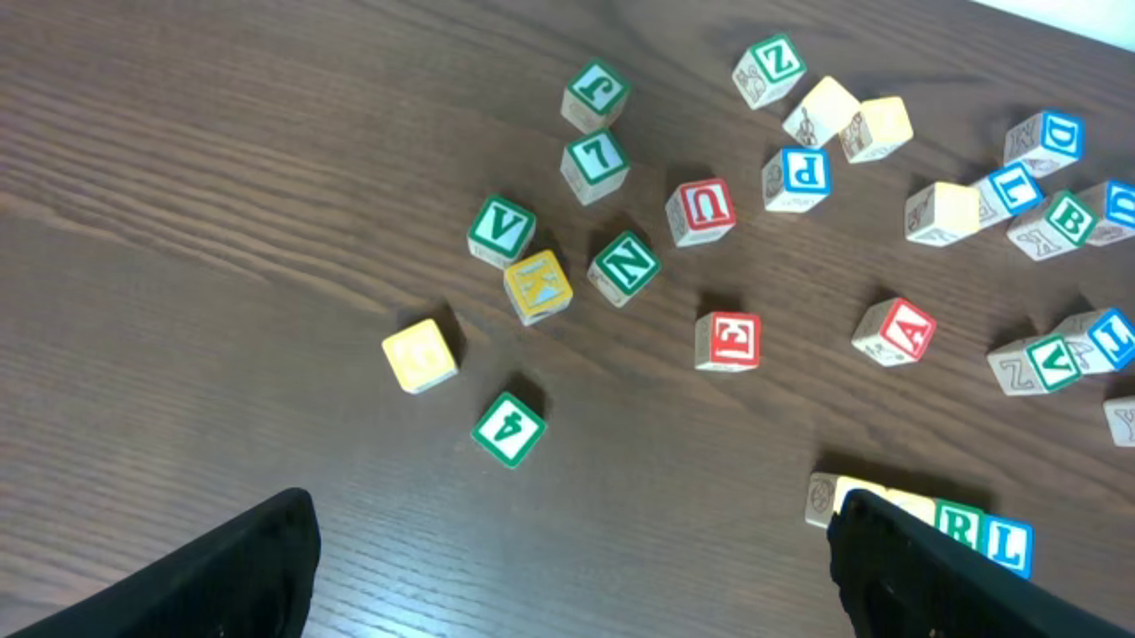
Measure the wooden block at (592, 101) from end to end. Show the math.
Real size ≈ 4.1 cm
Endpoints: (573, 125), (617, 71)
Apparent size = √((617 - 573)² + (125 - 71)²) = 70 px
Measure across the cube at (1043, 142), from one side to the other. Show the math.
Real size ≈ 4.0 cm
Endpoints: (1030, 117), (1057, 169)
Apparent size = √((1057 - 1030)² + (169 - 117)²) = 59 px
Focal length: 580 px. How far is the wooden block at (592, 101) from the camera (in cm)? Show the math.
Depth = focal length × real size / apparent size = 580 × 4.1 / 70 = 34.0 cm
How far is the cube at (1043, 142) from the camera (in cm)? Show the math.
Depth = focal length × real size / apparent size = 580 × 4.0 / 59 = 39.3 cm
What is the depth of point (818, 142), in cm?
38.0
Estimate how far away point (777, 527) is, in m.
0.341
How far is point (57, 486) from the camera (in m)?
0.303
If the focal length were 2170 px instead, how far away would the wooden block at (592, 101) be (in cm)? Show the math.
Depth = focal length × real size / apparent size = 2170 × 4.1 / 70 = 127.1 cm
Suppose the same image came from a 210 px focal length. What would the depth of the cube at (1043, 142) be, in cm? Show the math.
Depth = focal length × real size / apparent size = 210 × 4.0 / 59 = 14.2 cm
